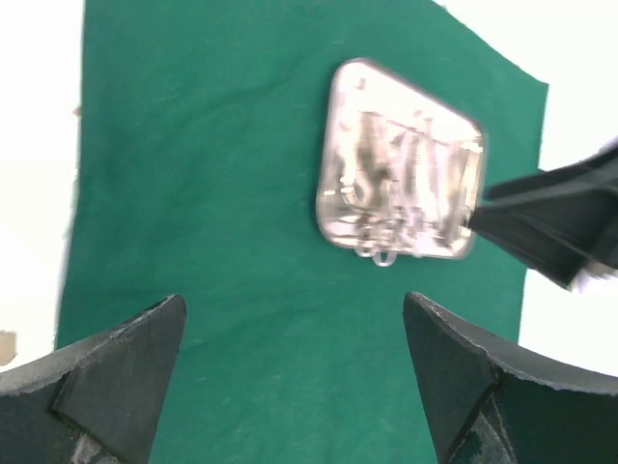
(1) Compared with the jaws, is the green cloth at pixel (207, 91) on the left or the right?
Solution: Left, I think.
(2) What's the along-axis gap between the gripper tips and the green cloth at pixel (207, 91)? No need to be exact.
Solution: 16 cm ahead.
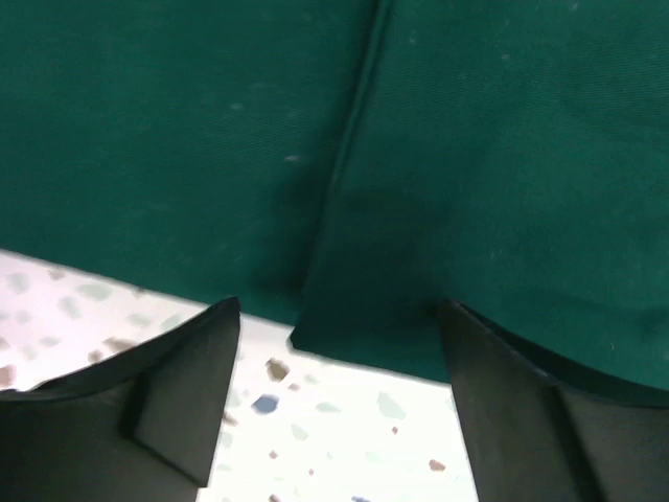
(3) What's the along-axis gap between the gripper tips and the green cloth at pixel (345, 164)? No need to be exact.
Solution: 3 cm ahead.
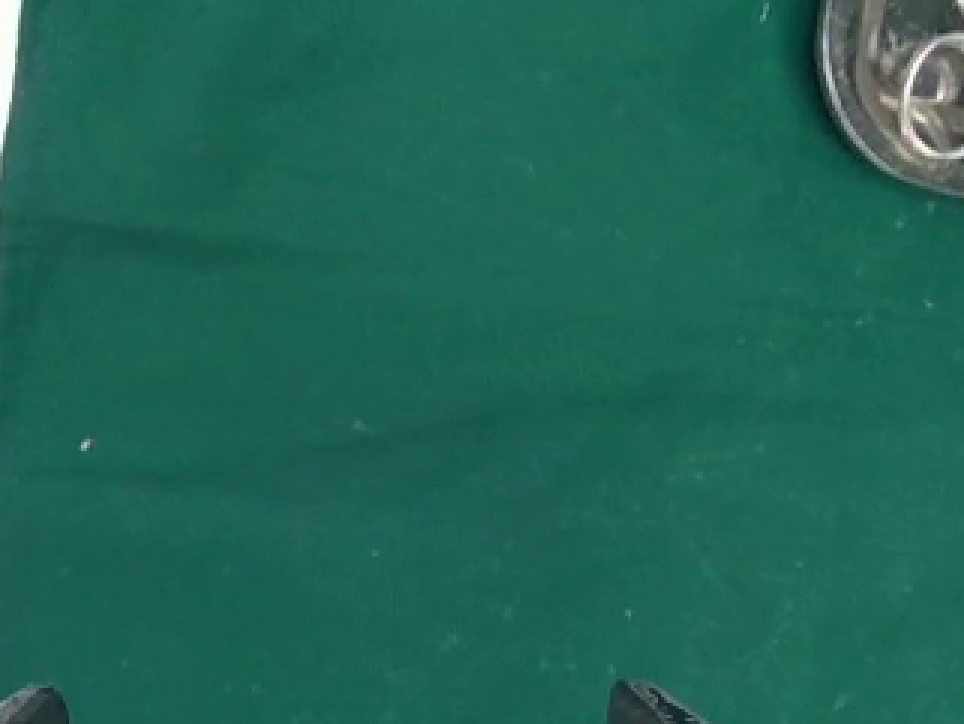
(4) What's the along-axis gap between the gripper tips and the dark green cloth drape at pixel (475, 352)? No need to be exact.
Solution: 13 cm ahead.
